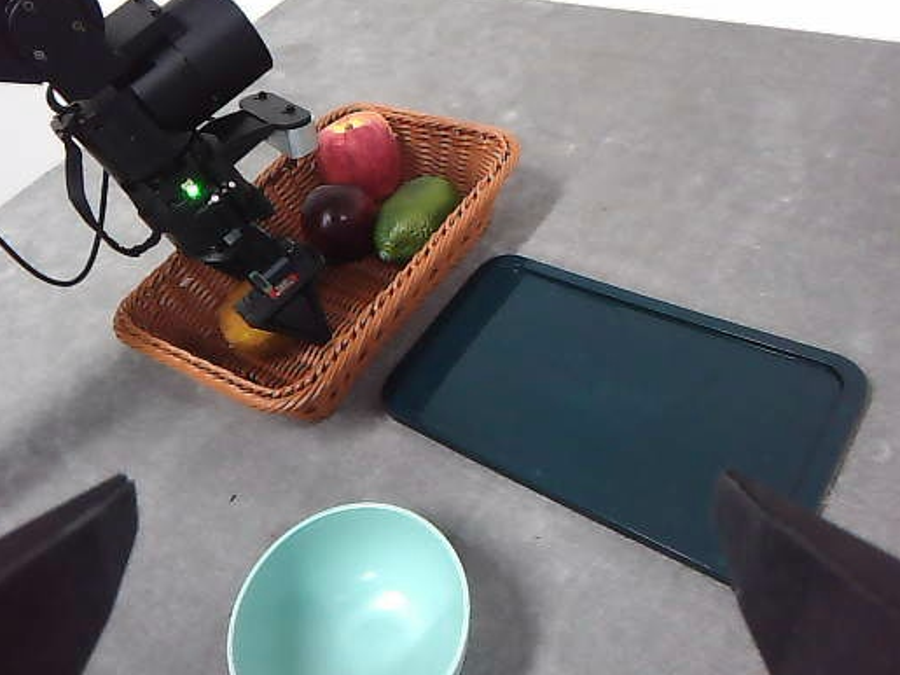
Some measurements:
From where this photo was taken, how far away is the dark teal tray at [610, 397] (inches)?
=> Around 19.5 inches
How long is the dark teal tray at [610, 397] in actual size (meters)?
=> Around 0.267 meters
